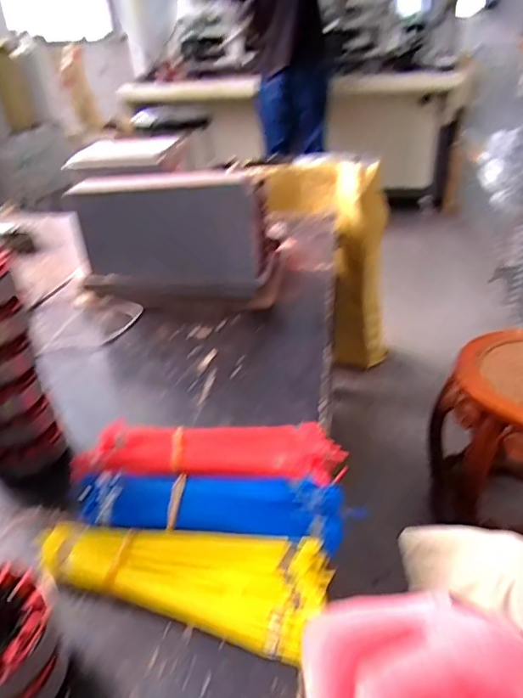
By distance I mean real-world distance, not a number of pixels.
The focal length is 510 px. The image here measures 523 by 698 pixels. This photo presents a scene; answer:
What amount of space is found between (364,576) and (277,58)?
2338 millimetres

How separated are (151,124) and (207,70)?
863 mm

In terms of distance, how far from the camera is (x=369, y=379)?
1.506 m

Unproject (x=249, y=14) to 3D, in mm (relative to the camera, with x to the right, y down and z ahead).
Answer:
(-53, -1430, 2171)

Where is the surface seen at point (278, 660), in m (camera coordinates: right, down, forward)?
(0.013, 0.230, 0.374)

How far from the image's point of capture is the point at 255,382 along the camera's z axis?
0.685 m

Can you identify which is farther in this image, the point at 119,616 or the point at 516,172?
the point at 516,172

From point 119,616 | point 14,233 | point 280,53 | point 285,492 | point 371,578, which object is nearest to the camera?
point 119,616

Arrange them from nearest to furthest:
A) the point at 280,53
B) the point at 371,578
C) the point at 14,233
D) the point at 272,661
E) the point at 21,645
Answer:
the point at 21,645
the point at 272,661
the point at 371,578
the point at 14,233
the point at 280,53

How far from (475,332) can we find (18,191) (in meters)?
2.005

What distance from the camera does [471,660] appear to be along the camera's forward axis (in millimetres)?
143

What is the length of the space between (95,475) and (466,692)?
44.0cm

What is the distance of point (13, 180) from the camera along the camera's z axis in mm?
2098

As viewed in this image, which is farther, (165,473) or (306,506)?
(165,473)

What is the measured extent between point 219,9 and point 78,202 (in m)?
1.995

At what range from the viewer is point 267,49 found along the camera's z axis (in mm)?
2399

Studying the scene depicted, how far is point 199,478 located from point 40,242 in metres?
0.860

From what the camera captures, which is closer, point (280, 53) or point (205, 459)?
point (205, 459)

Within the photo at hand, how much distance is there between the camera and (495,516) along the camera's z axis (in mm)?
1073

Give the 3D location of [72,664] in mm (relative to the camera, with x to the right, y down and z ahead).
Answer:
(-144, 241, 387)

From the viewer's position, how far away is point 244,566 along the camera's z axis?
42.3 cm

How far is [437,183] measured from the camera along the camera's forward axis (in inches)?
99.79

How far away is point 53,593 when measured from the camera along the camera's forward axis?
1.439 ft
